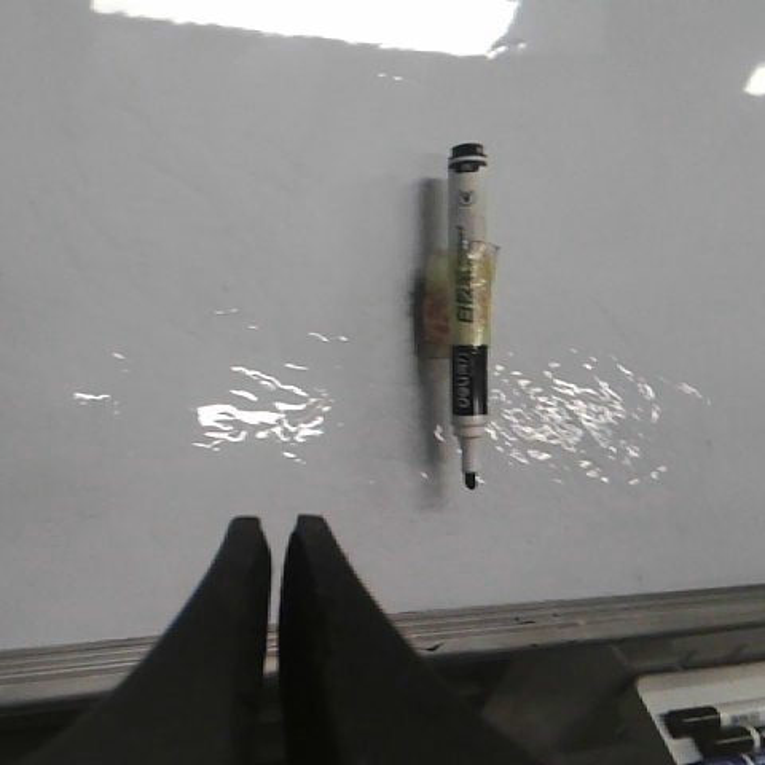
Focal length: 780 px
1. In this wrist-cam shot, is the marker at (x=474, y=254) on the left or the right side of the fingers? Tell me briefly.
From what I can see, right.
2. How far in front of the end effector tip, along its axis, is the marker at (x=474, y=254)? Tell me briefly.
Something like 0.204 m.
